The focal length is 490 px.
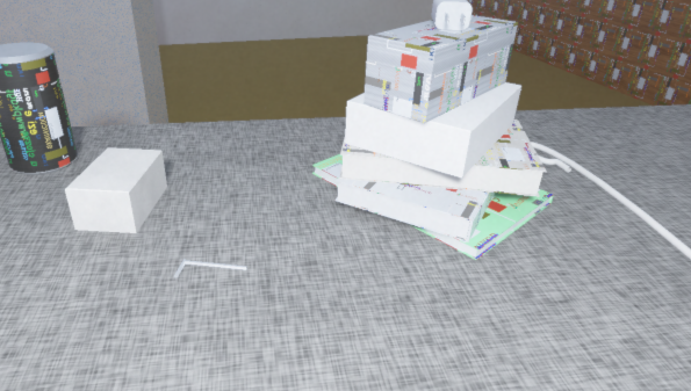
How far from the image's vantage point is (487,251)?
16.41 inches

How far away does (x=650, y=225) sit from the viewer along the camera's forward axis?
1.517ft

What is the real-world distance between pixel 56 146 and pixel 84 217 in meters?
0.130

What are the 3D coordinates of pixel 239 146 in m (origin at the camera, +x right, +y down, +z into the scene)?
(-0.124, -0.057, 0.570)

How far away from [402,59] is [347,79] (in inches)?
99.90

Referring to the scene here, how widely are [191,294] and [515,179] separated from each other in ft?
0.926

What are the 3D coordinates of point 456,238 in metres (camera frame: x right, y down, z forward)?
(0.091, 0.035, 0.413)

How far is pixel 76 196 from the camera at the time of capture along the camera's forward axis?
1.289 ft

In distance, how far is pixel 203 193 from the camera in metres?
0.475

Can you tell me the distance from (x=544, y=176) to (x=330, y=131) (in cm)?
25.1

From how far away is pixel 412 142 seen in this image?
1.363 ft

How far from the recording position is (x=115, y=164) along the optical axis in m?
0.430

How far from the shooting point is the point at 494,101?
0.447m

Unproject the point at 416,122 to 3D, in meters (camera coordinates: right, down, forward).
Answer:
(0.058, -0.060, 0.406)

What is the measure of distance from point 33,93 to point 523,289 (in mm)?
466

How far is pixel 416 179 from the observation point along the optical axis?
0.443 metres

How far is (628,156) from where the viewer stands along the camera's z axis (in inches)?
23.51
